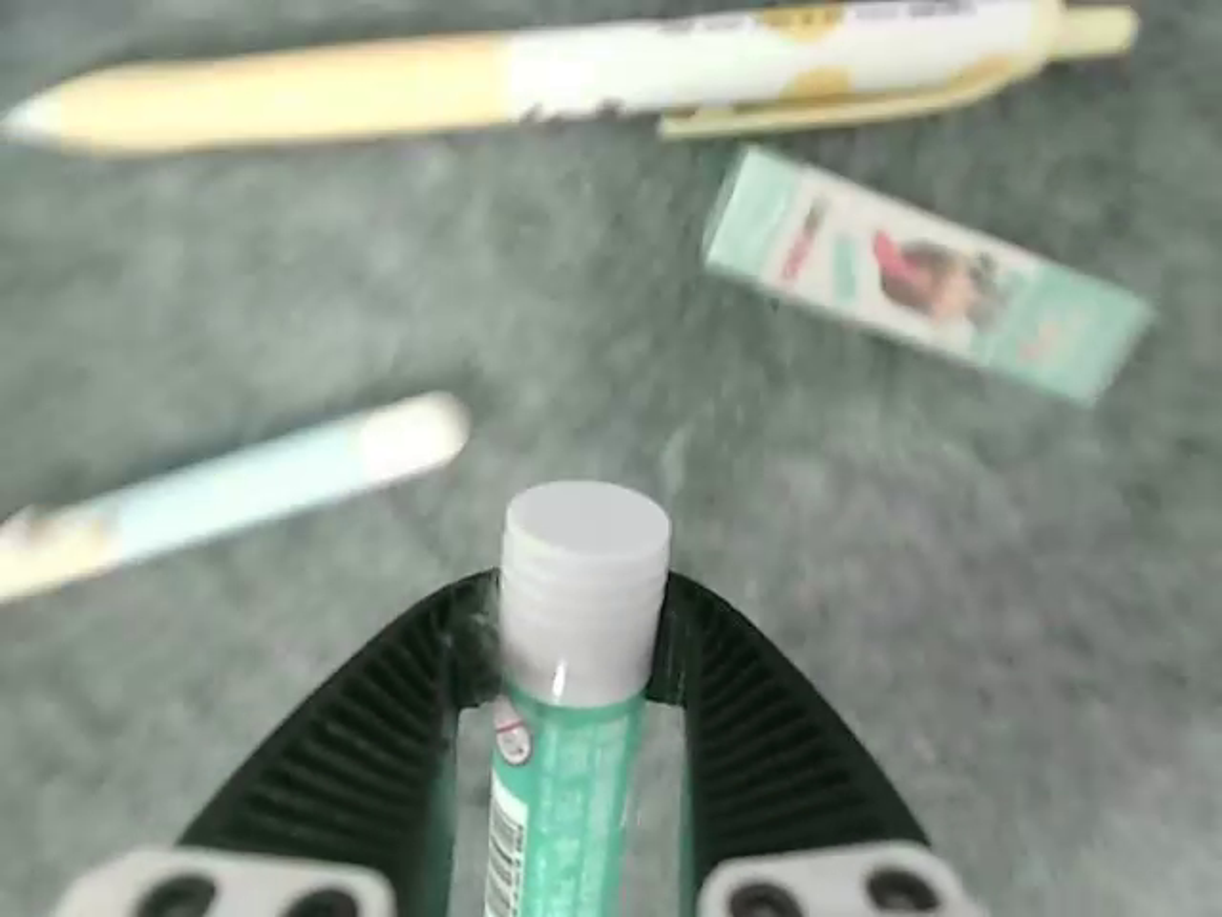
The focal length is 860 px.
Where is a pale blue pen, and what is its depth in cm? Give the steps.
Location: (230, 493)
Edges: (218, 457), (240, 528)
Apparent size = sqrt((240 - 218)^2 + (528 - 457)^2) = 74 px
True size ≈ 1.2 cm
Depth = focal length * true size / apparent size = 860 * 1.2 / 74 = 13.9 cm
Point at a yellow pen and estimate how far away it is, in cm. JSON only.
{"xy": [478, 79], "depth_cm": 11.1}
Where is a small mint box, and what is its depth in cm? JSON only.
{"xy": [927, 272], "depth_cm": 11.6}
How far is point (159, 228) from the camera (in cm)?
12.9
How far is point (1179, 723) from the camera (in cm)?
17.3
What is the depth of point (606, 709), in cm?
11.5
